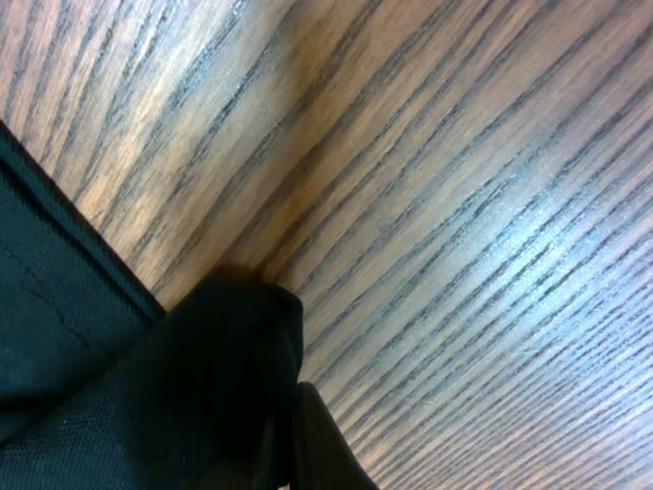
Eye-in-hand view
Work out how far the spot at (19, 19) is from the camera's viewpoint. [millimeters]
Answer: The depth is 79 mm.
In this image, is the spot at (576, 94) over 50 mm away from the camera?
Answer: yes
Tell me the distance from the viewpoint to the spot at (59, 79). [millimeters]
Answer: I'd estimate 84 mm.
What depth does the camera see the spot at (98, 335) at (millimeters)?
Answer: It's 112 mm away.
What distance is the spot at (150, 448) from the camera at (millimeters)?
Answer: Looks like 124 mm.
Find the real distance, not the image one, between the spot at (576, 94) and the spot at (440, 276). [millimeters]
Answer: I'd say 44 mm.
